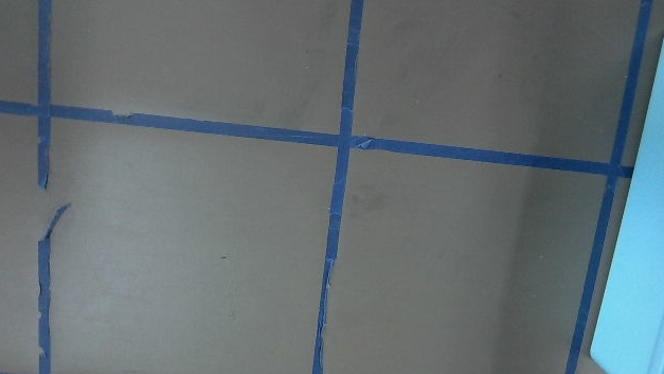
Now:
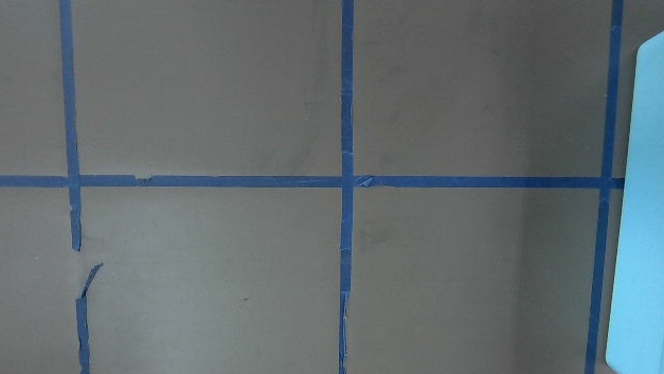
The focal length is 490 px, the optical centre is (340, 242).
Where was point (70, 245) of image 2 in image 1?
[36, 180]
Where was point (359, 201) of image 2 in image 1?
[354, 164]
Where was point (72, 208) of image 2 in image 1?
[40, 140]
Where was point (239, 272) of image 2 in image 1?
[219, 228]
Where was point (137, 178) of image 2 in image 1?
[114, 114]
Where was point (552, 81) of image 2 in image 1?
[572, 54]
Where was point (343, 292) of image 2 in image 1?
[328, 259]
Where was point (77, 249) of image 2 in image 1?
[43, 186]
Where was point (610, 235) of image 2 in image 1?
[611, 225]
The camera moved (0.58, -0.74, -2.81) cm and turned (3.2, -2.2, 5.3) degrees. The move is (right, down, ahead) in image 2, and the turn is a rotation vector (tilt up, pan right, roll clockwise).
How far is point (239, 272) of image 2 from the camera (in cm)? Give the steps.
In image 1: (219, 228)
Lens distortion: small
Without the rotation = (219, 228) rotated by (-3.2, 2.2, -5.3) degrees = (239, 266)
Shift in y = 266 - 272 = -6 px, too small to triangulate
Estimated depth ~ 45.7 cm
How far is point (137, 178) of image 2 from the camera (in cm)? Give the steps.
In image 1: (114, 114)
Lens distortion: small
Without the rotation = (114, 114) rotated by (-3.2, 2.2, -5.3) degrees = (130, 165)
Shift in y = 165 - 178 = -13 px
Pixels from centre = 165 - 242 = -77 px
Depth = (focal length * move down - pixels from centre * move ahead) / shift = (490 * (-0.74) - (-77) * (-2.81)) / (-13) = (-362.6 - 216.37) / (-13) = -578.97 / (-13) = 44.5 cm
